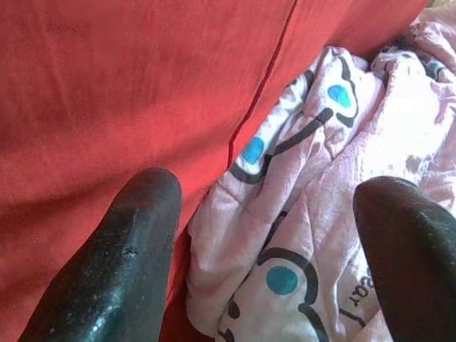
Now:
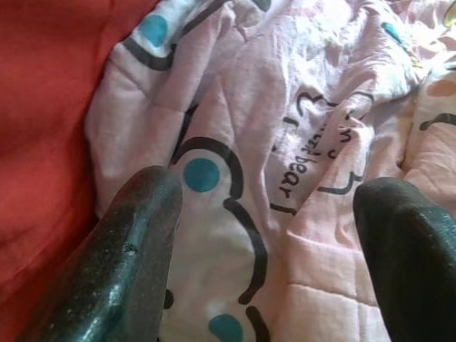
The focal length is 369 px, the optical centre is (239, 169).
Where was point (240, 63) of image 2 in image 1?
[325, 185]
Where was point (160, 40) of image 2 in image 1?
[256, 157]
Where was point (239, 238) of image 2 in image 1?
[309, 337]
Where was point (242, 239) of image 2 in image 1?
[311, 339]
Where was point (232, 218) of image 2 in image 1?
[304, 319]
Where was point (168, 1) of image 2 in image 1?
[267, 121]
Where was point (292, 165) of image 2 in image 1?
[363, 279]
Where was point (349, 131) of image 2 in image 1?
hidden
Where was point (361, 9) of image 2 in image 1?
[448, 109]
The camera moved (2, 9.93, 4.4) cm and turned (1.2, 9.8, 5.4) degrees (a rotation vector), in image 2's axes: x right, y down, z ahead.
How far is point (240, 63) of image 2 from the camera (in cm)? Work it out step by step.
In image 1: (325, 185)
Lens distortion: small
Without the rotation = (325, 185) rotated by (-1.2, -9.8, -5.4) degrees = (262, 187)
Disparity in y = 187 − 63 = 124 px
Pixels from centre = 187 − 169 = 18 px
Depth = (focal length × move down − pixels from centre × move ahead) ÷ disparity = (369 × 9.93 − 18 × 4.4) ÷ 124 = (3664.17 − 79.2) ÷ 124 = 3584.97 ÷ 124 = 28.9 cm
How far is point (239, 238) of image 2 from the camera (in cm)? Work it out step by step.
In image 1: (309, 337)
Lens distortion: small
Without the rotation = (309, 337) rotated by (-1.2, -9.8, -5.4) degrees = (261, 338)
Disparity in y = 338 − 238 = 100 px
Pixels from centre = 338 − 169 = 169 px
Depth = (focal length × move down − pixels from centre × move ahead) ÷ disparity = (369 × 9.93 − 169 × 4.4) ÷ 100 = (3664.17 − 743.6) ÷ 100 = 2920.57 ÷ 100 = 29.2 cm
